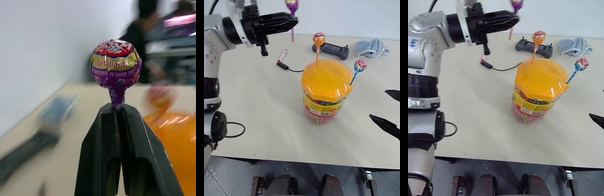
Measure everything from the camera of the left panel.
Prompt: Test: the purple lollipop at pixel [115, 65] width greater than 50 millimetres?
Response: No

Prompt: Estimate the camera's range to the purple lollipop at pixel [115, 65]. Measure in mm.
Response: The camera is 84 millimetres from the purple lollipop at pixel [115, 65].

